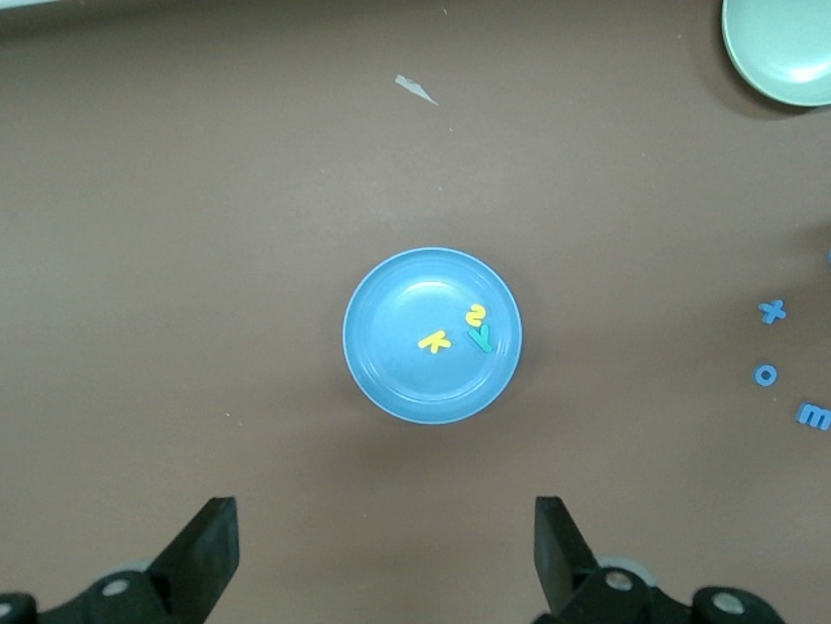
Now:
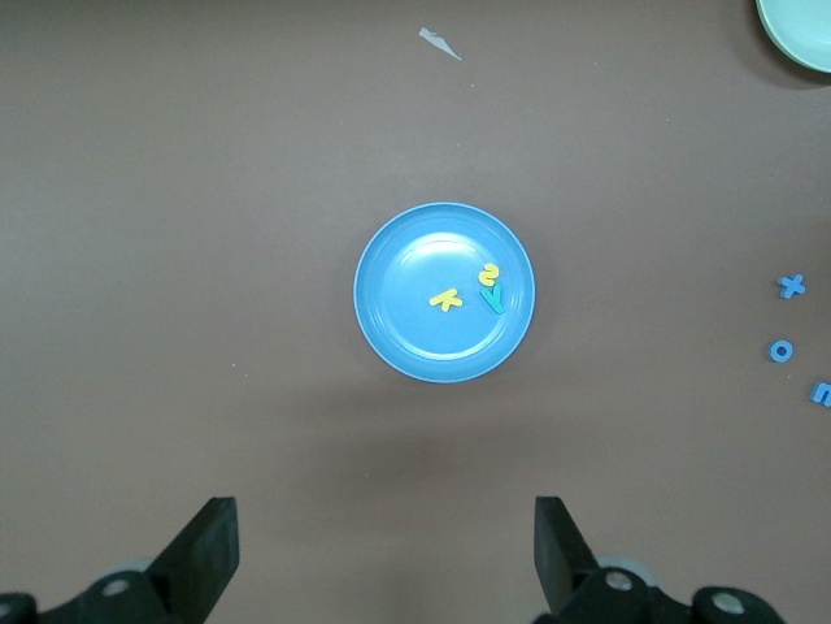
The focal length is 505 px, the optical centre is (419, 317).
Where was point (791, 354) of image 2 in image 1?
[775, 377]
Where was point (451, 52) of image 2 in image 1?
[428, 98]
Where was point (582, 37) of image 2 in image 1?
[556, 77]
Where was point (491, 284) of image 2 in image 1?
[478, 324]
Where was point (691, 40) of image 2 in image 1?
[662, 77]
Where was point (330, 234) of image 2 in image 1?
[317, 282]
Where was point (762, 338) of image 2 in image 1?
[746, 363]
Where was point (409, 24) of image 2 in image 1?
[385, 70]
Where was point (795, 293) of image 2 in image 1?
[776, 318]
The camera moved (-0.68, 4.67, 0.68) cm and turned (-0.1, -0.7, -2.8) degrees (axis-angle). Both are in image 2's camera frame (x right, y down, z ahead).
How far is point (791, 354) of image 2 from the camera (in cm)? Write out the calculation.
Same point in image 1: (775, 377)
Lens distortion: small
With the camera's turn undone = (775, 377) rotated by (0.1, 0.7, 2.8) degrees = (781, 394)
Disparity in y = 394 - 354 = 40 px
Pixels from centre = 394 - 317 = 77 px
Depth = (focal length * move down - pixels from centre * move ahead) / disparity = (505 * 4.67 - 77 * 0.68) / 40 = (2358.35 - 52.36) / 40 = 2305.99 / 40 = 57.6 cm
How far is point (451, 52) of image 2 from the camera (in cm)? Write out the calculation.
Same point in image 1: (428, 98)
Lens distortion: small
With the camera's turn undone = (428, 98) rotated by (0.1, 0.7, 2.8) degrees = (445, 98)
Disparity in y = 98 - 52 = 46 px
Pixels from centre = 98 - 317 = -219 px
Depth = (focal length * move down - pixels from centre * move ahead) / disparity = (505 * 4.67 - (-219) * 0.68) / 46 = (2358.35 - (-148.92)) / 46 = 2507.27 / 46 = 54.5 cm
